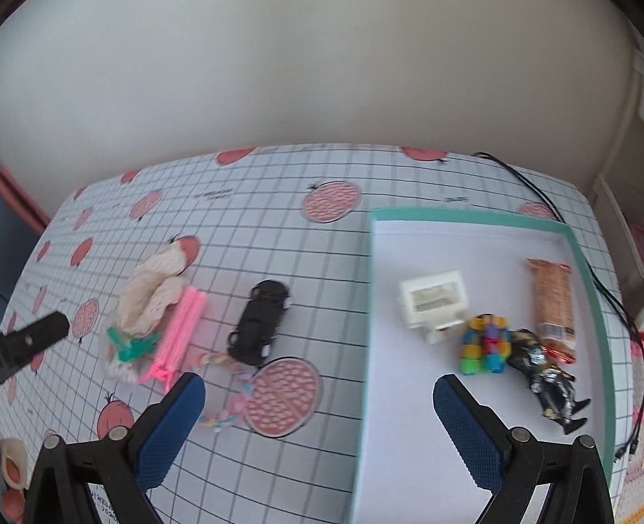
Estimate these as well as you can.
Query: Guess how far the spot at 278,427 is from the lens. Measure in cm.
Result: 18.4 cm.
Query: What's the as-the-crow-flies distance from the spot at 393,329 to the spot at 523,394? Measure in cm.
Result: 12.8 cm.
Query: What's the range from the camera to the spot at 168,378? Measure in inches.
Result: 7.9 in.
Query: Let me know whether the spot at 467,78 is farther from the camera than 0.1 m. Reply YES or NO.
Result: YES.
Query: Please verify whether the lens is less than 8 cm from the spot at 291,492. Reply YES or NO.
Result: NO.
